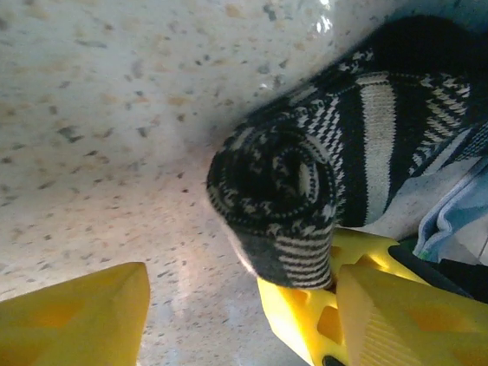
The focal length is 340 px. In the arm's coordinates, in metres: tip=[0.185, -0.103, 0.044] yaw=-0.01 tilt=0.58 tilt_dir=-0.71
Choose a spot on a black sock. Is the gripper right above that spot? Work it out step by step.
Black sock: pixel (350, 135)
Spot straight below the gripper: (195, 187)
Offset right in the image ≈ 0.053 m
Offset up in the image ≈ 0.013 m
Image right, in the arm's axes = (cos(yaw), sin(yaw)) = (cos(-0.01), sin(-0.01)) = (1.000, -0.010)
Image up, in the arm's axes = (-sin(yaw), cos(yaw)) = (0.010, 1.000)
Move = offset right * image right + offset up * image up = 0.053 * (1.000, -0.010) + 0.013 * (0.010, 1.000) = (0.053, 0.012) m
Target = tip + move = (0.185, -0.103) + (0.053, 0.012) = (0.238, -0.091) m
Distance to move = sqrt(0.053^2 + 0.012^2) = 0.054 m
Lined up (within 0.02 m)? 0.054 >= 0.02, so no
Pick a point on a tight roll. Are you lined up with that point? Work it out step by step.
Tight roll: pixel (276, 193)
Spot straight below the gripper: (195, 187)
Offset right in the image ≈ 0.016 m
Offset up in the image ≈ 0.019 m
Image right, in the arm's axes = (cos(yaw), sin(yaw)) = (cos(-0.01), sin(-0.01)) = (1.000, -0.010)
Image up, in the arm's axes = (-sin(yaw), cos(yaw)) = (0.010, 1.000)
Move = offset right * image right + offset up * image up = 0.016 * (1.000, -0.010) + 0.019 * (0.010, 1.000) = (0.016, 0.019) m
Target = tip + move = (0.185, -0.103) + (0.016, 0.019) = (0.201, -0.084) m
Distance to move = sqrt(0.016^2 + 0.019^2) = 0.025 m
Lined up (within 0.02 m)? 0.025 >= 0.02, so no
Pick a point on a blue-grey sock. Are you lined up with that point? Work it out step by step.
Blue-grey sock: pixel (471, 201)
Spot straight below the gripper: (195, 187)
Offset right in the image ≈ 0.201 m
Offset up in the image ≈ -0.116 m
Image right, in the arm's axes = (cos(yaw), sin(yaw)) = (cos(-0.01), sin(-0.01)) = (1.000, -0.010)
Image up, in the arm's axes = (-sin(yaw), cos(yaw)) = (0.010, 1.000)
Move = offset right * image right + offset up * image up = 0.201 * (1.000, -0.010) + (-0.116) * (0.010, 1.000) = (0.200, -0.118) m
Target = tip + move = (0.185, -0.103) + (0.200, -0.118) = (0.385, -0.221) m
Distance to move = sqrt(0.200^2 + (-0.118)^2) = 0.232 m
Lined up (within 0.02 m)? 0.232 >= 0.02, so no
